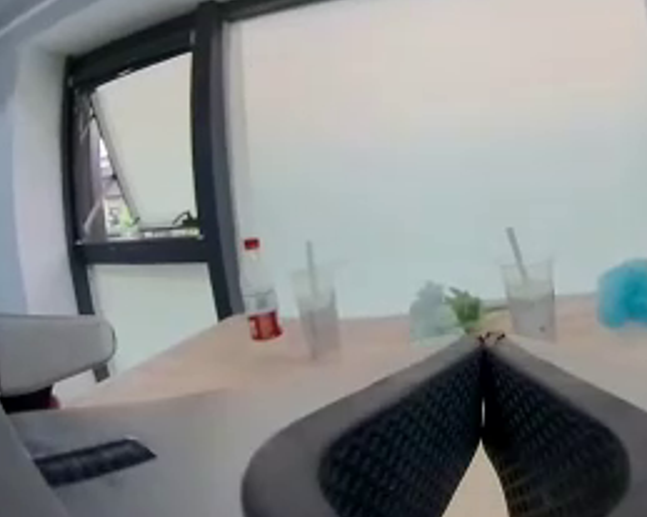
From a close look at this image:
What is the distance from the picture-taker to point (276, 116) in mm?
1309

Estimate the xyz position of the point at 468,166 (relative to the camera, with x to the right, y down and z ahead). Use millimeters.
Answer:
(425, -271, 1064)

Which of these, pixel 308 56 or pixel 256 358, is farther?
pixel 308 56

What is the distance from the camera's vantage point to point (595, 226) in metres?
0.938

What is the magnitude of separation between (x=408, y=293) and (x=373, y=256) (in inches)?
6.46

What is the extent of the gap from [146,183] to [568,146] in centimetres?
167.9

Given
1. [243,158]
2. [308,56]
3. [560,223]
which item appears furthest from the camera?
[243,158]

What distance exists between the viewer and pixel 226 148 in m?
1.375

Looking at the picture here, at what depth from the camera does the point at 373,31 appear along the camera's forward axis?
3.624ft

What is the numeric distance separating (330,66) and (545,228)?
34.99 inches

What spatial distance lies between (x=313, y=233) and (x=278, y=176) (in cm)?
23.0

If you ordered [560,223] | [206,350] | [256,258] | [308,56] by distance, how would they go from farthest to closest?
[308,56] > [560,223] > [206,350] > [256,258]

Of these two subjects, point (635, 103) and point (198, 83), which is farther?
point (198, 83)

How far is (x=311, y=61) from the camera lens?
1.218 metres

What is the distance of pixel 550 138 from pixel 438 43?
48.0 cm

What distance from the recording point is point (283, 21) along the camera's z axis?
1.237 meters

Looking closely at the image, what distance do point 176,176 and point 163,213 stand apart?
0.175 meters

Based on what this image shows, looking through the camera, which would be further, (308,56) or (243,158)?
(243,158)

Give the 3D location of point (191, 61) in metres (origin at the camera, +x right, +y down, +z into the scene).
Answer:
(-0.524, -0.666, 1.324)

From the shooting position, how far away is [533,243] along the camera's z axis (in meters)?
1.031

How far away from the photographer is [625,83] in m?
0.798

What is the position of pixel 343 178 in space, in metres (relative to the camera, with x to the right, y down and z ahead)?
(0.057, -0.254, 1.243)

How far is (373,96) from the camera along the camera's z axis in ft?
3.763
